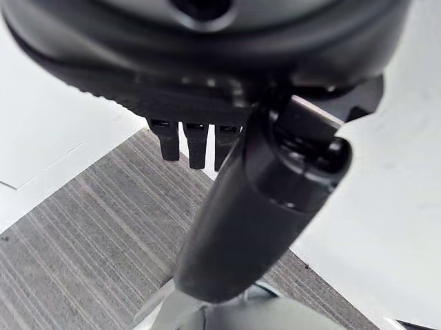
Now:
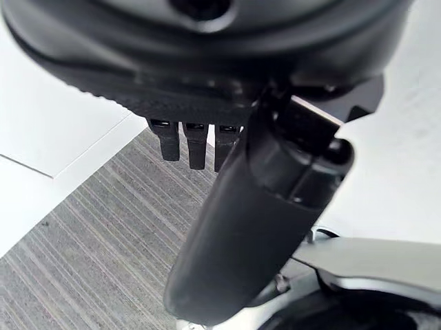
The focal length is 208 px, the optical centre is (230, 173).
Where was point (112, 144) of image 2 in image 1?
[87, 155]
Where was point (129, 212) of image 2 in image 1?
[98, 229]
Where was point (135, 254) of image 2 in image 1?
[101, 275]
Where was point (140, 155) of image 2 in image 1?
[116, 168]
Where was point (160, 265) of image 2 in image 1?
[127, 289]
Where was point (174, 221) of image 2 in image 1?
[147, 239]
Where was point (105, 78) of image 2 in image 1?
on the gripper
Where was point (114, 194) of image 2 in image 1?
[84, 209]
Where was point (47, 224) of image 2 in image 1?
[6, 239]
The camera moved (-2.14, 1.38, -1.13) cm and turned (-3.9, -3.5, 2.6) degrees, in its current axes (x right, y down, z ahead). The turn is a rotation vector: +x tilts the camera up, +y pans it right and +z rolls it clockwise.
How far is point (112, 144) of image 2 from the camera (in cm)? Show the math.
Same point in image 1: (87, 155)
Lens distortion: small
Corrected for the turn = (87, 155) rotated by (3.9, 3.5, -2.6) degrees = (103, 148)
Disparity in x = 103 - 112 = -9 px, too small to triangulate
Depth by eye ≈ 67.2 cm
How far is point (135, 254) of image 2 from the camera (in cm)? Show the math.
Same point in image 1: (101, 275)
Lens distortion: small
Corrected for the turn = (101, 275) rotated by (3.9, 3.5, -2.6) degrees = (126, 260)
Disparity in x = 126 - 135 = -9 px, too small to triangulate
Depth by eye ≈ 59.4 cm
